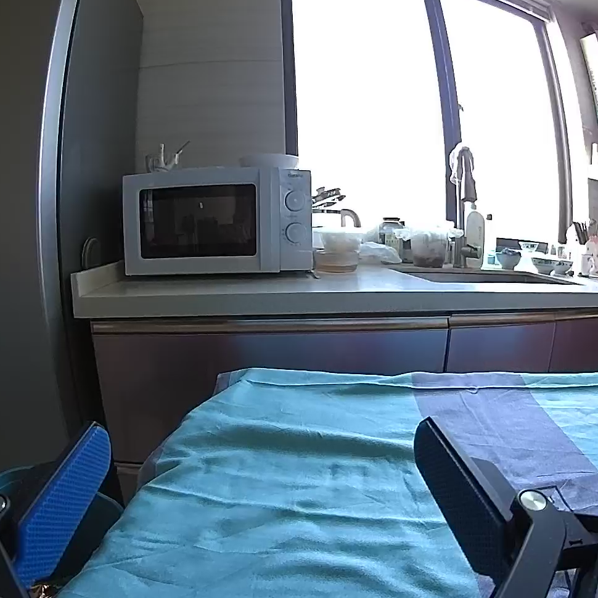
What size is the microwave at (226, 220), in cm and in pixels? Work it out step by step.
True size ≈ 44.4 cm
Edge pixels: (123, 222), (311, 219)
Apparent size = √((311 - 123)² + (222 - 219)²) = 188 px
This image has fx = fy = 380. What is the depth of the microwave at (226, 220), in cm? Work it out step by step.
Depth = focal length · true size / apparent size = 380 · 44.4 / 188 = 89.7 cm
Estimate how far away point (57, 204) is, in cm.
61.4
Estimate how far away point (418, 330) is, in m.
0.719
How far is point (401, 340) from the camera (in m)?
0.722
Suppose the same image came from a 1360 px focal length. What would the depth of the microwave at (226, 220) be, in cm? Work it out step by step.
Depth = focal length · true size / apparent size = 1360 · 44.4 / 188 = 321.2 cm
